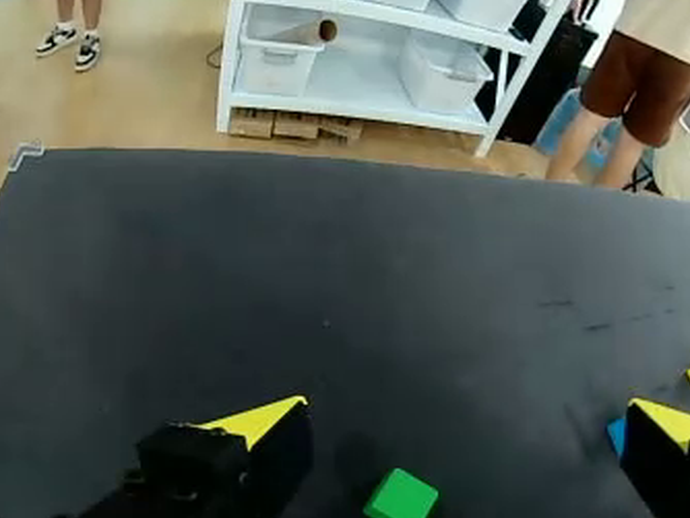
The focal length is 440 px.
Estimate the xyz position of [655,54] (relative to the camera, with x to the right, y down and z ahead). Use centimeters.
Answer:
(95.5, -67.7, 101.9)

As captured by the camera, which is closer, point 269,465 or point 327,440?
point 269,465

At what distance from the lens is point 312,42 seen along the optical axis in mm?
1370

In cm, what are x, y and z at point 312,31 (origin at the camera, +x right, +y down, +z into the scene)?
(-14.7, -75.2, 132.9)

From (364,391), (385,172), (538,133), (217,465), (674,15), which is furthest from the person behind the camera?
(538,133)

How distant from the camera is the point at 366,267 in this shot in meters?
0.36

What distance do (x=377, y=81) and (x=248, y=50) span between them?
23.21 inches

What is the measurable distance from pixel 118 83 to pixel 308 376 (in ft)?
6.26

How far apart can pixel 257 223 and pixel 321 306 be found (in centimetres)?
9.5

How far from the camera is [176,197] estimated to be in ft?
1.21

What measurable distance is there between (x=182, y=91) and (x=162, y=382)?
175.1cm

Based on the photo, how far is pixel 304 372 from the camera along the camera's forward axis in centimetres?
29.4

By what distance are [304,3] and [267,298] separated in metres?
1.25

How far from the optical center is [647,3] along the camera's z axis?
0.95 meters

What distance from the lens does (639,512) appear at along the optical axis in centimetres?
24.5

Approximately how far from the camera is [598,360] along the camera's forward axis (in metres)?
0.34

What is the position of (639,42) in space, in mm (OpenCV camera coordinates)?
(903, -720, 1036)

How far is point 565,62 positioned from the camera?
164.2 cm

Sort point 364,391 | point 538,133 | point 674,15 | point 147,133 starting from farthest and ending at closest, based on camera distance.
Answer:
point 538,133
point 147,133
point 674,15
point 364,391

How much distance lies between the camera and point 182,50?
1.93m

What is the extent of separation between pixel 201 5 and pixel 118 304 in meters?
2.69

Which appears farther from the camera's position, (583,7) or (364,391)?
(583,7)

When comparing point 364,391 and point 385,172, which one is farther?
point 385,172
